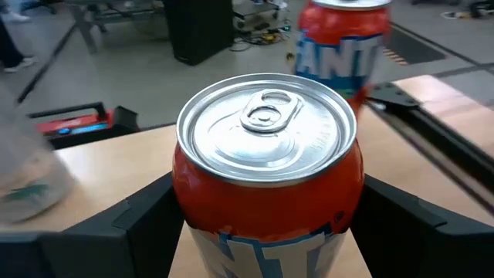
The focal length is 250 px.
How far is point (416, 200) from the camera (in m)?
0.074
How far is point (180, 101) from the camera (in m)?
1.840
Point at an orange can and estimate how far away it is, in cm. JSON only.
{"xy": [265, 177], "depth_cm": 6.4}
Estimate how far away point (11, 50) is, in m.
2.317
